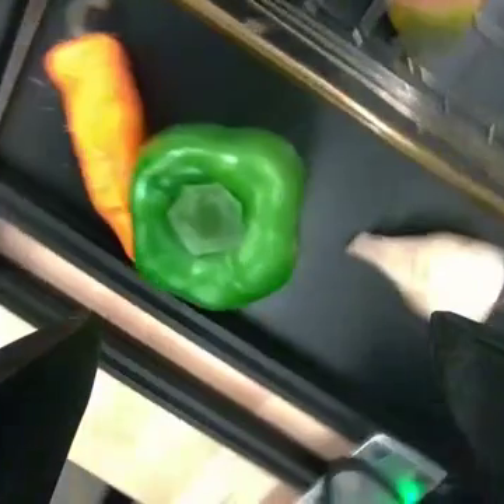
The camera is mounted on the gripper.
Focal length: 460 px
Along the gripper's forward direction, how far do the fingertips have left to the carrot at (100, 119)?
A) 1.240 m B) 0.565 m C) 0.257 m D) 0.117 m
D) 0.117 m
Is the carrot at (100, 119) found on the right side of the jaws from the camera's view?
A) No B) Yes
A) No
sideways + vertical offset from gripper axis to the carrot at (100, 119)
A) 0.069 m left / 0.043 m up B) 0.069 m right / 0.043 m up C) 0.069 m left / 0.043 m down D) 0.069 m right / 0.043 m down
A) 0.069 m left / 0.043 m up
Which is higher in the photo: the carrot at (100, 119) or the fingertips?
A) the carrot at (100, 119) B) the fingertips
A) the carrot at (100, 119)
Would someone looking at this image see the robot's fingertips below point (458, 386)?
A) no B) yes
A) no
